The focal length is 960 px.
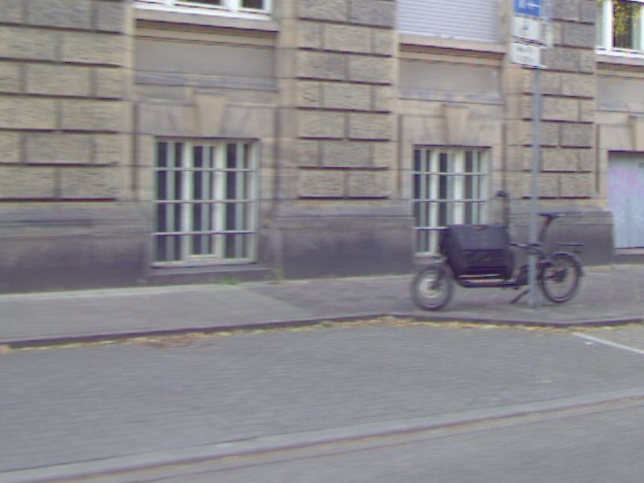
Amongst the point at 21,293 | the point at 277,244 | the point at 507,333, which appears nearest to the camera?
the point at 507,333

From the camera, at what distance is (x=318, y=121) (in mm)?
11515

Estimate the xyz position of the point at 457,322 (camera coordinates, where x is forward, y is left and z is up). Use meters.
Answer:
(9.10, -1.28, -0.72)

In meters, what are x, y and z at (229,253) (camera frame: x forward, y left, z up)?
(11.52, 1.10, -0.13)

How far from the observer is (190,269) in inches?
424

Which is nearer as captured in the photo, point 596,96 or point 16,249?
point 16,249

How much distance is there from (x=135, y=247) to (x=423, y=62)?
4649 mm

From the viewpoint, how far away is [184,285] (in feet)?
34.3

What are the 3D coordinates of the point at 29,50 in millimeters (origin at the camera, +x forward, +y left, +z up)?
(9787, 3006, 1893)

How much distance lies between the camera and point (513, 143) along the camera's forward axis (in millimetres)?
13108

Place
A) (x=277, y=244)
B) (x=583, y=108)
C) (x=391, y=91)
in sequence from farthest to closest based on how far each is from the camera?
(x=583, y=108), (x=391, y=91), (x=277, y=244)

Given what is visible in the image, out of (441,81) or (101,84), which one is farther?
(441,81)

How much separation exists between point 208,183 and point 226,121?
2.22m

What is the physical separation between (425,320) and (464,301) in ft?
2.38

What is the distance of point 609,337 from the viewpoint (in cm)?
861

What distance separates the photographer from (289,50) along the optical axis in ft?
37.1

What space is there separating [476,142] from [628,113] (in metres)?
2.82

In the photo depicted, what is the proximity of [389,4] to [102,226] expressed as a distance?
14.8 feet

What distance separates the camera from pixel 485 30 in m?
13.1

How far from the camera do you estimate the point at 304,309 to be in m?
9.18

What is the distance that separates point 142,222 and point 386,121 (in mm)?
3397

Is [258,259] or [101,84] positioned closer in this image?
[101,84]

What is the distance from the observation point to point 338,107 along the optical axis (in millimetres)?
11653
